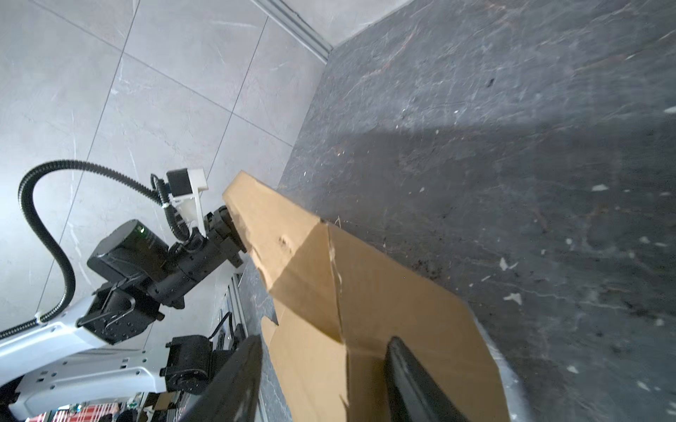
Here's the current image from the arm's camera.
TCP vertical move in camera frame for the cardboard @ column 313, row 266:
Up.
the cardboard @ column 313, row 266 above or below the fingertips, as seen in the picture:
Above.
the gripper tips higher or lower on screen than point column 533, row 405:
Higher.
